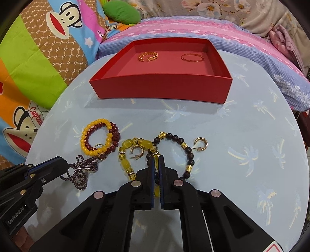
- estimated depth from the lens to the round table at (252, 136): 0.135m
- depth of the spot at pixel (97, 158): 0.148m
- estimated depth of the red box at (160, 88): 0.175m
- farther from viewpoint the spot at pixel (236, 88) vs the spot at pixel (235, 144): the spot at pixel (236, 88)
